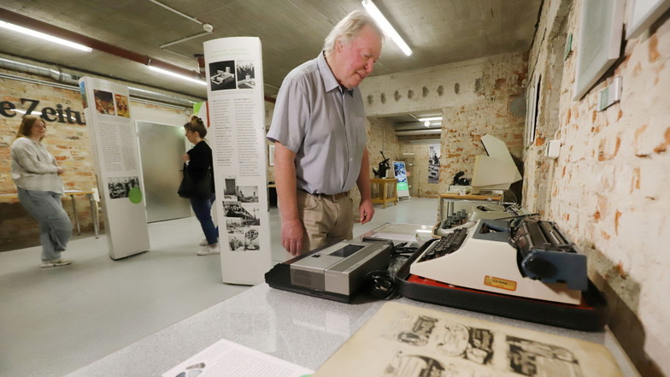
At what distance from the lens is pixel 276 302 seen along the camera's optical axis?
65 centimetres

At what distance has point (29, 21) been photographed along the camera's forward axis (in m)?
2.97

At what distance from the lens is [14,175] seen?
2697 millimetres

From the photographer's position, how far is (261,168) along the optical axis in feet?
7.52

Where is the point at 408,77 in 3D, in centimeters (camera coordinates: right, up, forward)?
(142, 214, 520)

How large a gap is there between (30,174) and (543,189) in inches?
194

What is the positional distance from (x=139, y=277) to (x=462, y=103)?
524 centimetres

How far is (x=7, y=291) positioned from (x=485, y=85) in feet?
21.0

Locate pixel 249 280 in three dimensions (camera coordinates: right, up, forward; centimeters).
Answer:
(-77, -83, 244)

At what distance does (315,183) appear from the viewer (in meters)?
1.14

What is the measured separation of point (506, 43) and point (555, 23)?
2361 mm

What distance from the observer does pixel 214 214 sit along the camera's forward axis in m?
4.48

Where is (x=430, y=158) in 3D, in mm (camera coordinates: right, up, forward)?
(3703, 1162, 10508)

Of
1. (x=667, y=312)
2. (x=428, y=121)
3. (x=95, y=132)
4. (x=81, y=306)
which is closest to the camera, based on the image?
(x=667, y=312)

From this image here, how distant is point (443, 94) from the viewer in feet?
16.3

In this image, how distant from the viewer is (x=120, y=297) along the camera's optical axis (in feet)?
7.19

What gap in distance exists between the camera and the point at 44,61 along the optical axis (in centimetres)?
420

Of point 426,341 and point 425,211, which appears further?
point 425,211

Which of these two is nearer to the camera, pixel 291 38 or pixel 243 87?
pixel 243 87

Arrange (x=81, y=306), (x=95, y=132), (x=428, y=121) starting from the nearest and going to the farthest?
1. (x=81, y=306)
2. (x=95, y=132)
3. (x=428, y=121)

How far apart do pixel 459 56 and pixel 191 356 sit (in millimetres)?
5312

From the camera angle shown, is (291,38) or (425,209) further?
(425,209)

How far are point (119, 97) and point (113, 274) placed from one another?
2067 millimetres
